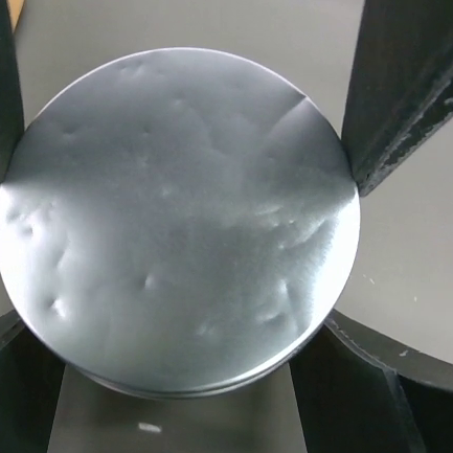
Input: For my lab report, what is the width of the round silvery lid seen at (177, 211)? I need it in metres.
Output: 0.079
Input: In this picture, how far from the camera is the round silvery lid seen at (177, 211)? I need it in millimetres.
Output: 88
